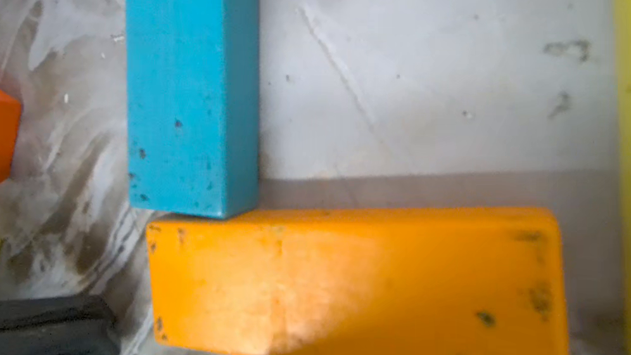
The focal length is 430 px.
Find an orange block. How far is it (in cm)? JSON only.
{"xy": [421, 297], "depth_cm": 7.4}
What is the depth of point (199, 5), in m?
0.09
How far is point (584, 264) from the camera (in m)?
0.08
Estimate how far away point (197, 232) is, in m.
0.09
